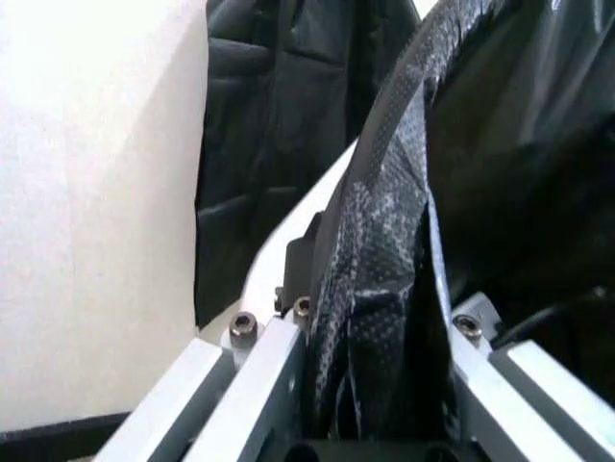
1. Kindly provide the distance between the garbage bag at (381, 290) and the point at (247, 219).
296 mm.
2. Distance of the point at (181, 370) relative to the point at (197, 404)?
9 mm.
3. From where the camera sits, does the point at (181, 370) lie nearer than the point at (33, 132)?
Yes.
